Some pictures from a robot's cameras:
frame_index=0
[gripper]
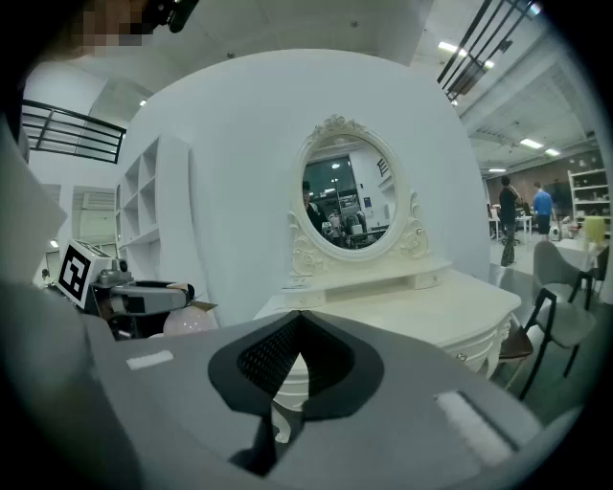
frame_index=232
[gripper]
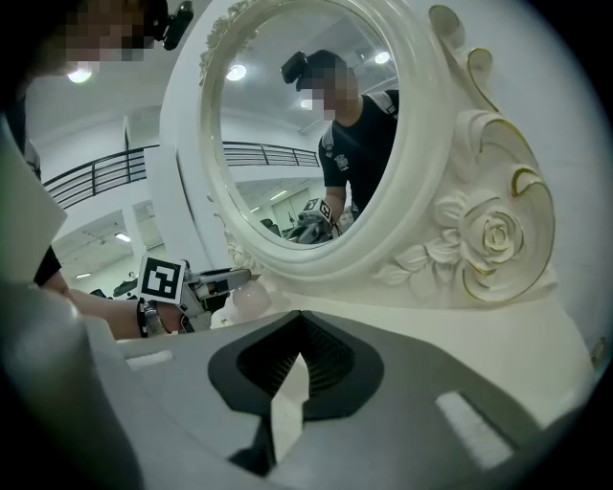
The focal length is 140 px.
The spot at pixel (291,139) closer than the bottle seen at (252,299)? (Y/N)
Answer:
N
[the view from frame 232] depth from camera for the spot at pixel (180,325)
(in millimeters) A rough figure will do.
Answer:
177
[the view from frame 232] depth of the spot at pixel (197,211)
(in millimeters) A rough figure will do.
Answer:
767
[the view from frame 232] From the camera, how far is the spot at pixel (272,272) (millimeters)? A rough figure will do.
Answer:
323
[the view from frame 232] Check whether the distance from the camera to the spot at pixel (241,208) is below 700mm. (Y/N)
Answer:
Y
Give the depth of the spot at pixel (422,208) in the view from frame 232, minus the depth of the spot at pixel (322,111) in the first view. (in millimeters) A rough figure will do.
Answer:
-488
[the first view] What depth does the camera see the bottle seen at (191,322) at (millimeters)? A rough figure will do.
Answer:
144
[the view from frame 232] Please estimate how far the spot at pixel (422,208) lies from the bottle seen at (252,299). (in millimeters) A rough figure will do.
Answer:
303
